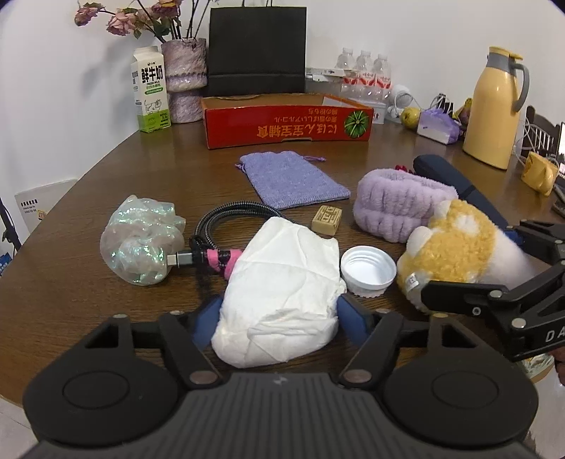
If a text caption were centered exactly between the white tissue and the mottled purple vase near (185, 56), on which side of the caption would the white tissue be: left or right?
right
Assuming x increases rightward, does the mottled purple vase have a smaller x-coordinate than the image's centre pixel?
yes
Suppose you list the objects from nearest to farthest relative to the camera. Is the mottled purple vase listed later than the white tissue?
yes
